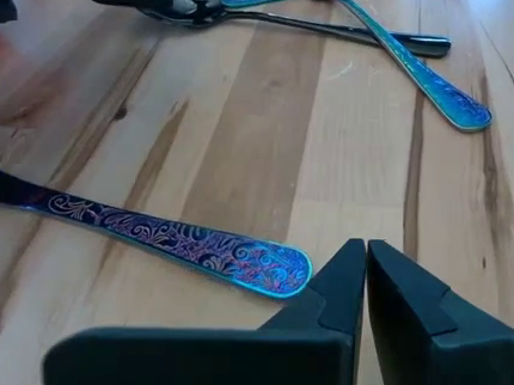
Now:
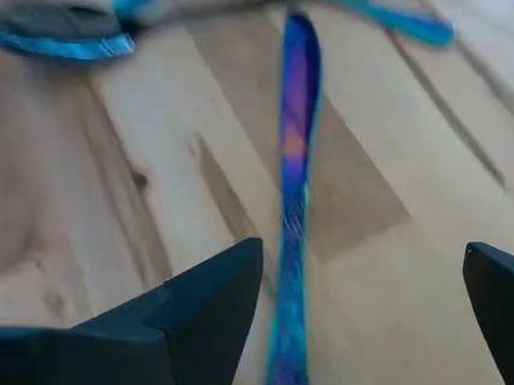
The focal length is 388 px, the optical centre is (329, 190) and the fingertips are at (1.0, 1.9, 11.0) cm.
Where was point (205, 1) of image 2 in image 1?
[288, 15]
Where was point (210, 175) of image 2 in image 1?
[165, 131]
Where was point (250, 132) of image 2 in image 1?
[224, 117]
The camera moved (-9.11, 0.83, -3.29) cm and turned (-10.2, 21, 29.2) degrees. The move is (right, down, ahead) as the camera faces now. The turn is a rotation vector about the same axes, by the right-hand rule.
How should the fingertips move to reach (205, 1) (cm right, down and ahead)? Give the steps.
Same point in image 1: (288, 15)
Lens distortion: small
With the camera's turn undone = (288, 15) rotated by (10.2, -21, -29.2) degrees = (-7, -16)
Shift in x = -7 - 205 = -212 px
Pixels from centre = -7 - 329 = -336 px
Depth = (focal length * move right - pixels from centre * move ahead) / shift = (388 * (-9.11) - (-336) * (-3.29)) / (-212) = (-3534.68 - 1105.44) / (-212) = -4640.12 / (-212) = 21.9 cm
Right of the camera ≈ -7.1 cm
Down from the camera ≈ -10.8 cm
From the fingertips = (right, down, depth) - fingertips = (-7.1, -10.8, 21.9) - (1.0, 1.9, 11.0) = (-8.1, -12.7, 10.9) cm
Between the fingers? no
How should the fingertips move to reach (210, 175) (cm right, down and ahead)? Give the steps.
Same point in image 1: (165, 131)
Lens distortion: small
With the camera's turn undone = (165, 131) rotated by (10.2, -21, -29.2) degrees = (-79, 194)
Shift in x = -79 - 210 = -289 px
Pixels from centre = -79 - 329 = -408 px
Depth = (focal length * move right - pixels from centre * move ahead) / shift = (388 * (-9.11) - (-408) * (-3.29)) / (-289) = (-3534.68 - 1342.32) / (-289) = -4877 / (-289) = 16.9 cm
Right of the camera = (x - centre x) * depth / focal length = (210 - 329) * 16.9 / 388 = -5.2 cm
Down from the camera = (y - centre y) * depth / focal length = (175 - 190) * 16.9 / 388 = -0.7 cm
From the fingertips = (right, down, depth) - fingertips = (-5.2, -0.7, 16.9) - (1.0, 1.9, 11.0) = (-6.2, -2.6, 5.9) cm
Between the fingers? no
